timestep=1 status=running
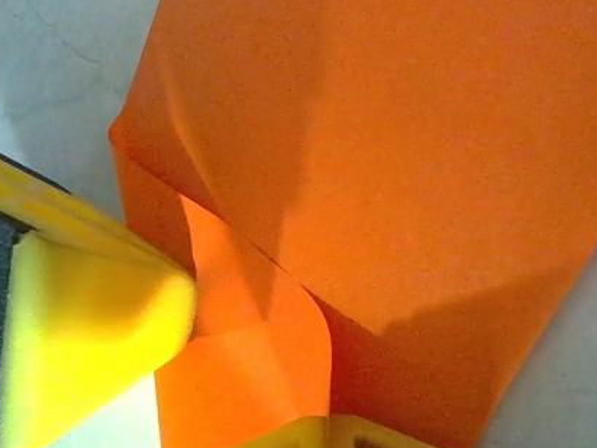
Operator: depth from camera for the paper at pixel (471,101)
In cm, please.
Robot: 8.1cm
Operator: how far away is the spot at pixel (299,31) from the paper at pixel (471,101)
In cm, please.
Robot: 3.4cm
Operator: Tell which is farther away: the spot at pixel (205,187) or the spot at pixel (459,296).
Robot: The spot at pixel (205,187)
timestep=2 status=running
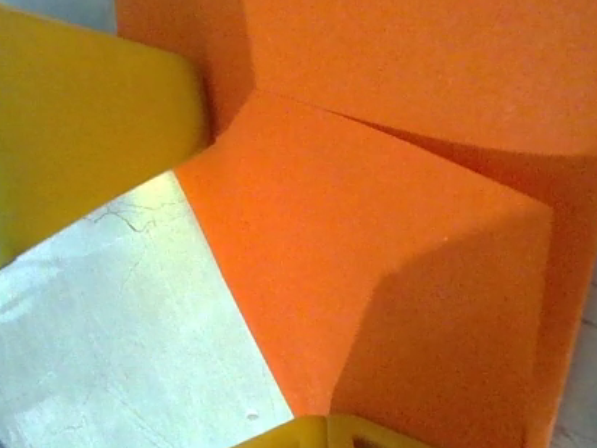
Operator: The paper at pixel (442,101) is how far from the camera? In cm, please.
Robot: 6.3cm
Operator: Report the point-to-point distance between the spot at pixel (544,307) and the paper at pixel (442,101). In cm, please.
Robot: 2.5cm
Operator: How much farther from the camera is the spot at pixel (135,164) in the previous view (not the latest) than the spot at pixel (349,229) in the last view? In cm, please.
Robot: 4.3cm
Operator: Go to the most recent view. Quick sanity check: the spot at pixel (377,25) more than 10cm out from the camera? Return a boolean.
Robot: False
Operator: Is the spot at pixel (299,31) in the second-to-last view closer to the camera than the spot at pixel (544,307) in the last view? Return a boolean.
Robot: False
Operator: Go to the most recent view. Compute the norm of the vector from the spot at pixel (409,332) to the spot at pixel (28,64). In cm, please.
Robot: 5.9cm
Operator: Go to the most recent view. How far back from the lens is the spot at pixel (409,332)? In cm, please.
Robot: 7.4cm
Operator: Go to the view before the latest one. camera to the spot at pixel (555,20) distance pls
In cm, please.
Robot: 7.4cm
